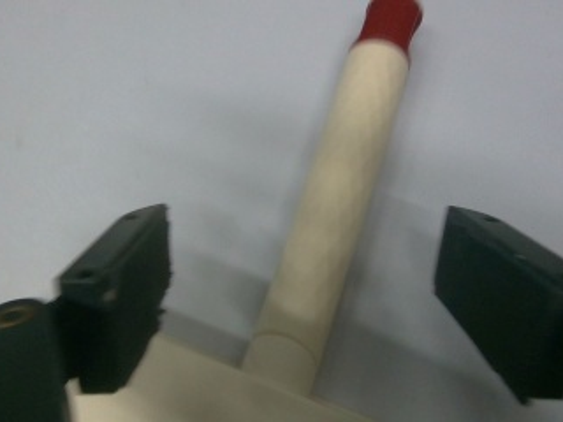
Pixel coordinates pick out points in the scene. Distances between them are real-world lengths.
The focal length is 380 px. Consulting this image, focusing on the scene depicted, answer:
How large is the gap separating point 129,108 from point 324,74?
85 millimetres

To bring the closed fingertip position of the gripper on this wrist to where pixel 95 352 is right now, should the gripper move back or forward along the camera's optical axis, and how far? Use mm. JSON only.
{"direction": "back", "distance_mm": 48}

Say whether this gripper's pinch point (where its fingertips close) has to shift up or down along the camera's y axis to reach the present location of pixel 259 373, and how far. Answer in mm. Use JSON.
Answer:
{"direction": "down", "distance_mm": 39}

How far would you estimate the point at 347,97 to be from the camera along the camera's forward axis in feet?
0.43

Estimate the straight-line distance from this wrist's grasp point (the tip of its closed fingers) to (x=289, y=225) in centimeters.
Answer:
2.5

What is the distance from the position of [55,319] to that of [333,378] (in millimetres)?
85

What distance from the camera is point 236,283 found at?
131 millimetres

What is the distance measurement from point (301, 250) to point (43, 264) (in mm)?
96

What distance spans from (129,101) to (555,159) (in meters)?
0.17

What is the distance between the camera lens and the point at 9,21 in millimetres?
189

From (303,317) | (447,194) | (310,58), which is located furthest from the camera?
(310,58)

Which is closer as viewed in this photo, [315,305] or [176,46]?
[315,305]

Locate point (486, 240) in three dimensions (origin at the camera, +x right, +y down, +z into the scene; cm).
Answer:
(4.3, 0.6, 8.1)

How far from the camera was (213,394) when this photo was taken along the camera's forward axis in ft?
0.32

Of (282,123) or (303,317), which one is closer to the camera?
(303,317)

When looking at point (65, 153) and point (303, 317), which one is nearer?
point (303, 317)

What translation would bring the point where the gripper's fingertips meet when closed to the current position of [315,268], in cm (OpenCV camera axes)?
(0.6, 1.1, 0.3)

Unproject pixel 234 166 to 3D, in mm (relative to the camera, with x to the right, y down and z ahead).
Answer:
(-18, -17, 148)

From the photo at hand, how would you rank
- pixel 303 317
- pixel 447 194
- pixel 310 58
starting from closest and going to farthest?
pixel 303 317 → pixel 447 194 → pixel 310 58

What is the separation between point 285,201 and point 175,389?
0.07m

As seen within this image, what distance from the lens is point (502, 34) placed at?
0.17 meters

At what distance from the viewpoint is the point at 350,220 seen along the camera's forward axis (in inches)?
4.82

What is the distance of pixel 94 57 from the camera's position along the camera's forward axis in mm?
175

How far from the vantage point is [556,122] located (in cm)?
14.7

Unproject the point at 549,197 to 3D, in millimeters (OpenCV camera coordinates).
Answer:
(93, -5, 136)

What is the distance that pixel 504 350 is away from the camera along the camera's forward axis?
2.94 inches

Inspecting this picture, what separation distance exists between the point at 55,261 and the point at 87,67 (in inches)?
3.65
